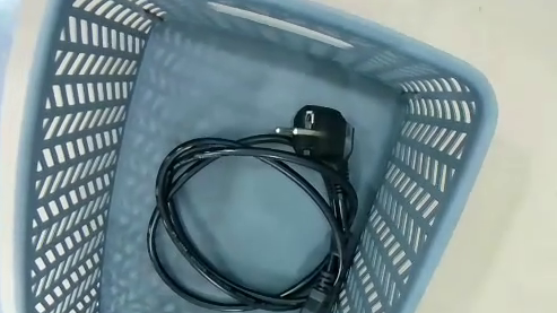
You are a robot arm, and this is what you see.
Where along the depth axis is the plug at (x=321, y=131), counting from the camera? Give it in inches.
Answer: 10.3
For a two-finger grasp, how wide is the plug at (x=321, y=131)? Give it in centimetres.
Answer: 4.4
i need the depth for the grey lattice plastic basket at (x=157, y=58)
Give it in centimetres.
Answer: 27.3
